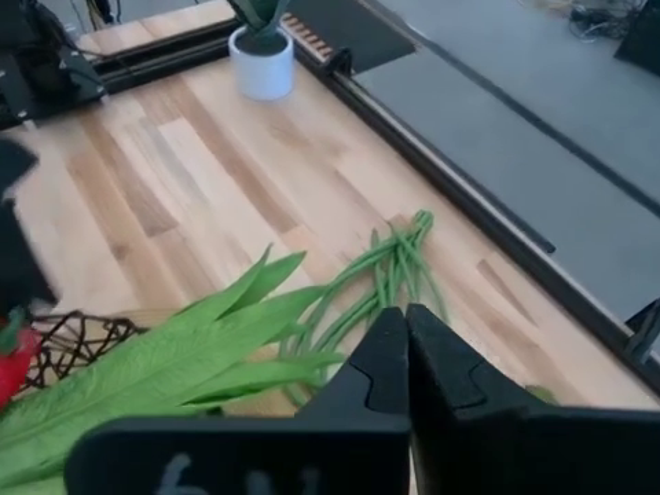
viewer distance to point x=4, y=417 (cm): 32.4
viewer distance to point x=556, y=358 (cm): 48.9
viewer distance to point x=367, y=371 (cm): 6.9
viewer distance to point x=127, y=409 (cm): 31.1
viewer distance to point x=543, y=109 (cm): 220.4
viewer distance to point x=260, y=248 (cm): 55.8
